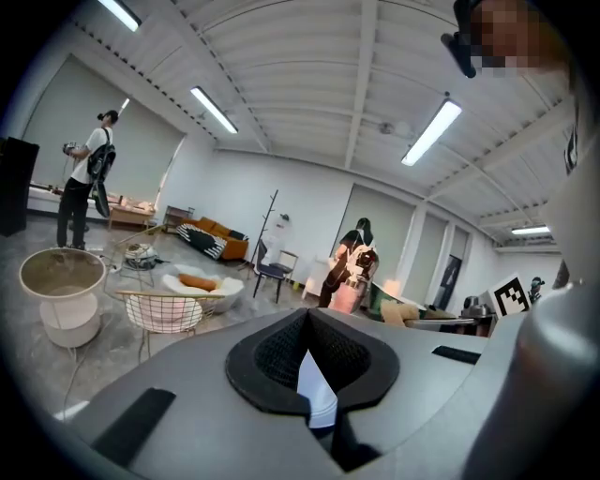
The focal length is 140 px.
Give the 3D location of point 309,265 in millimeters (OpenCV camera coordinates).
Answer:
(115, 568, 2945)

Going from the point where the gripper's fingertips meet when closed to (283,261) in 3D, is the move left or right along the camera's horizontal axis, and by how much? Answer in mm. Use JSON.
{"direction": "left", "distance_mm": 402}

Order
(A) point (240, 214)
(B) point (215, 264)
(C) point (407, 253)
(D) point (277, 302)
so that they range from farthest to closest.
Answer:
(A) point (240, 214) > (C) point (407, 253) > (B) point (215, 264) > (D) point (277, 302)

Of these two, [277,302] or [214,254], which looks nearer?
[277,302]

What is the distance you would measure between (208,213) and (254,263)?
6.507 feet

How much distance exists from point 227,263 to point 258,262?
4.154 ft

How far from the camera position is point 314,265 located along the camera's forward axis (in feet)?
7.968

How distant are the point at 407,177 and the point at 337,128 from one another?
1.789 metres

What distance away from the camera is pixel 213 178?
3401mm

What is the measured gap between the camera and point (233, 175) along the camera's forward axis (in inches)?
131.35

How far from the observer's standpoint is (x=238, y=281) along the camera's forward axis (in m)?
1.603

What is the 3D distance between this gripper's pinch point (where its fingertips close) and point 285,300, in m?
2.247

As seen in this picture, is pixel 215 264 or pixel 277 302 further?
pixel 215 264

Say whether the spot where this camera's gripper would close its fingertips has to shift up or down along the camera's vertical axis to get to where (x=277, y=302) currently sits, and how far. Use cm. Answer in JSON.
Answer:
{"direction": "down", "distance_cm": 89.1}

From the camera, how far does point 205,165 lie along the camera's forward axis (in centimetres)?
337.5

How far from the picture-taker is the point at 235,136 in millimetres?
3000

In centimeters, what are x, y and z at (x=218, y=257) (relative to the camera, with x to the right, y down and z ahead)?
(-164.1, 35.8, 248.6)

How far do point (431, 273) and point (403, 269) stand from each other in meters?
0.853

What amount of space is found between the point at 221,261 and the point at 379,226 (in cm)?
345.3

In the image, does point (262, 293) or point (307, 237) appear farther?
point (307, 237)

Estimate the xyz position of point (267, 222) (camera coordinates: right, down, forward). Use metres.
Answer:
(-0.818, -0.360, 3.105)

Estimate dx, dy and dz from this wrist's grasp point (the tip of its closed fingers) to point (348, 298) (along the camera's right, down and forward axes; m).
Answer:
(0.136, 0.144, 0.327)

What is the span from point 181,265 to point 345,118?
3.003 metres

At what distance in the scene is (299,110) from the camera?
5.963ft

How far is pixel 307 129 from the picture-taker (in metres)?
2.252

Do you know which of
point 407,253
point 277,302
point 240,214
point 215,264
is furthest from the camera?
point 240,214

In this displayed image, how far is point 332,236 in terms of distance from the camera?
9.772ft
